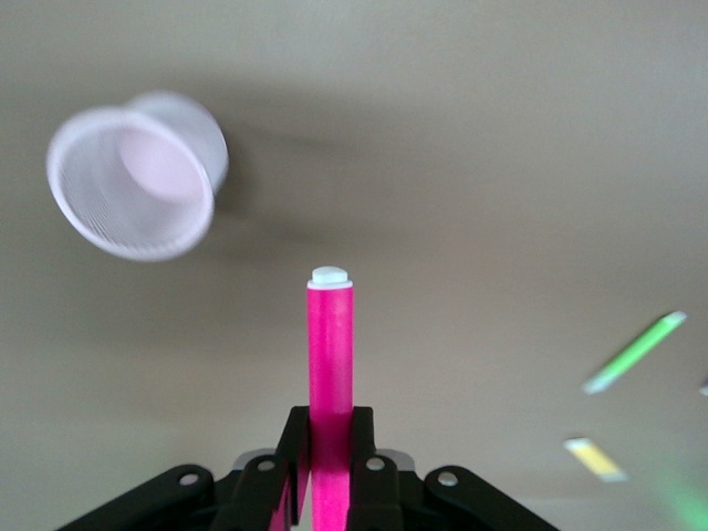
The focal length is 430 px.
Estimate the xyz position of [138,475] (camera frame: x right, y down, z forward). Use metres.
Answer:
(-0.269, 0.252, 0.523)

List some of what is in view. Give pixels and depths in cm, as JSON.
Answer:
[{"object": "pink cup", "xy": [137, 177], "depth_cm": 33.6}, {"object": "pink marker", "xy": [330, 353], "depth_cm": 13.6}]

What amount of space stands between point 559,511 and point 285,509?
0.760m

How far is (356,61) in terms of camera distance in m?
0.322

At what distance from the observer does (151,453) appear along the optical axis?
19.94 inches

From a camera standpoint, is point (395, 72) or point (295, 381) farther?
point (295, 381)

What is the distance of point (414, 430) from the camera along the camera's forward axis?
0.548m

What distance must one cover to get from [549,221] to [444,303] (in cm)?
13.1

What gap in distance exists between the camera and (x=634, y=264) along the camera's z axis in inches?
17.98

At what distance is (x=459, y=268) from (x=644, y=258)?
0.206 meters

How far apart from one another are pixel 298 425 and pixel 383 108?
0.889 ft

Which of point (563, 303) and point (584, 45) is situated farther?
point (563, 303)

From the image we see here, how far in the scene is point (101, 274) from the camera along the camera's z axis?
15.07 inches

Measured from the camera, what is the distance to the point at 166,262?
38.5 cm

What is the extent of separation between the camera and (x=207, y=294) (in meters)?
0.408

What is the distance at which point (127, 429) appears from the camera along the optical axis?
0.483 metres

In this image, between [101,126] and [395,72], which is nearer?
[101,126]

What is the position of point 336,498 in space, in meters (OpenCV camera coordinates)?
(-0.007, 0.078, 0.146)
